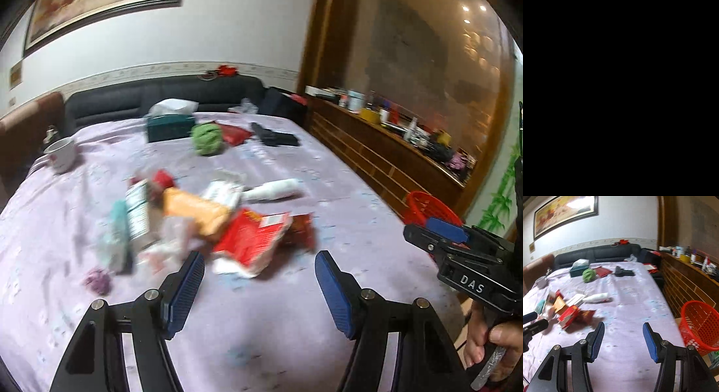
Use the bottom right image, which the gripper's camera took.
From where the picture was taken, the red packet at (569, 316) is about 0.215 m away.
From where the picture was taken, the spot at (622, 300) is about 0.338 m away.
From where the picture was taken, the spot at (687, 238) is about 0.729 m away.
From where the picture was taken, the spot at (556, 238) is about 1.423 m away.
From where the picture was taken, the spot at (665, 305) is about 0.302 m away.
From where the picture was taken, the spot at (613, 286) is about 0.420 m away.
